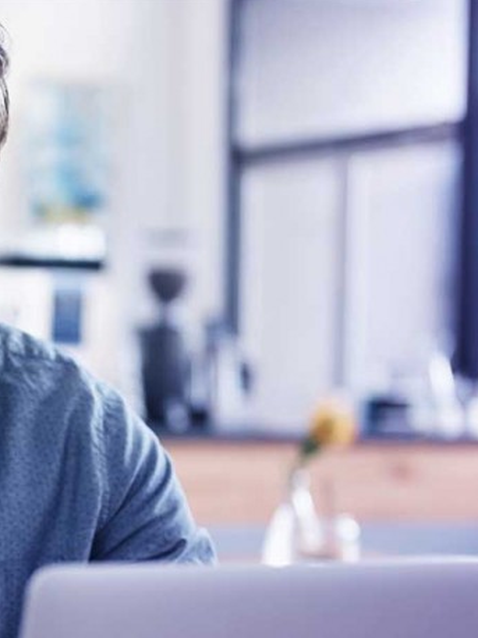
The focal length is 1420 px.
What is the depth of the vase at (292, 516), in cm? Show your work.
Edges: (305, 466), (280, 566)
Real span ≈ 18.5 cm
Span in pixels = √((305 - 280)² + (566 - 466)²) = 103 px
Distance = focal length × real span / span in pixels = 1420 × 18.5 / 103 = 255.0 cm
